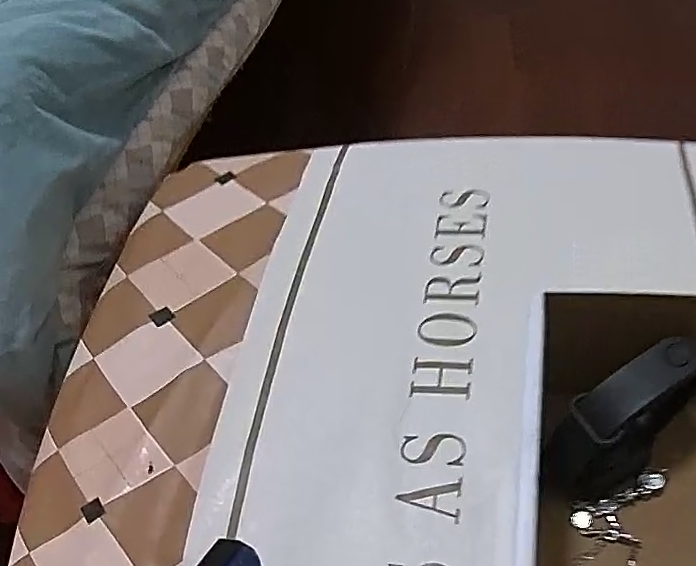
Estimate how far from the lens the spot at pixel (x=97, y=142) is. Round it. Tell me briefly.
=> About 44 cm from the camera.
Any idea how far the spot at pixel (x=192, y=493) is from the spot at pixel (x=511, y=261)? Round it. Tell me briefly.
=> Roughly 20 cm.
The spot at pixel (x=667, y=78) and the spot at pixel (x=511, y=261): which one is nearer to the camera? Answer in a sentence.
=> The spot at pixel (x=511, y=261) is closest.
